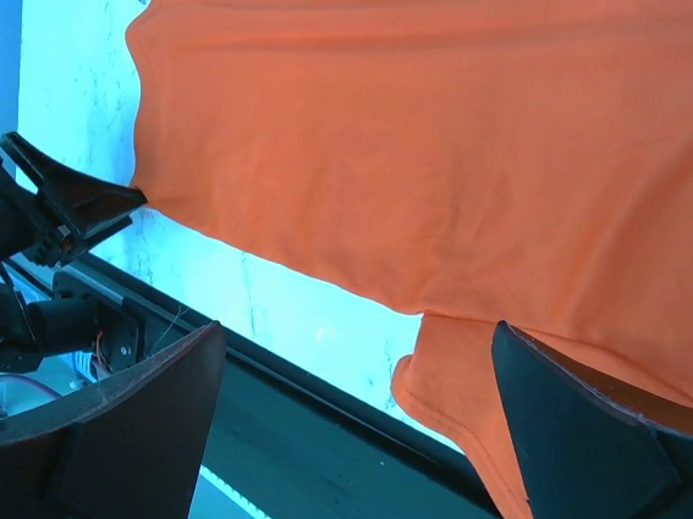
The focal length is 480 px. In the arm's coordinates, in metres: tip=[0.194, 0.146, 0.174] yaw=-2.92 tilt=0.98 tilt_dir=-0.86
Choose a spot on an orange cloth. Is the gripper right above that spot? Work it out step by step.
Orange cloth: pixel (476, 152)
Where the gripper would land: (518, 295)
Gap right in the image ≈ -0.026 m
Gap up in the image ≈ 0.087 m
Image right, in the arm's axes = (cos(yaw), sin(yaw)) = (cos(-2.92), sin(-2.92)) = (-0.976, -0.220)
Image up, in the arm's axes = (-sin(yaw), cos(yaw)) = (0.220, -0.976)
Move = gap right · image right + gap up · image up = -0.026 · (-0.976, -0.220) + 0.087 · (0.220, -0.976) = (0.045, -0.079) m
New position = tip + move = (0.194, 0.146) + (0.045, -0.079) = (0.239, 0.067) m
Distance to move = √(0.045² + (-0.079)²) = 0.091 m
Lined up (within 0.02 m)? 0.091 ≥ 0.02, so no
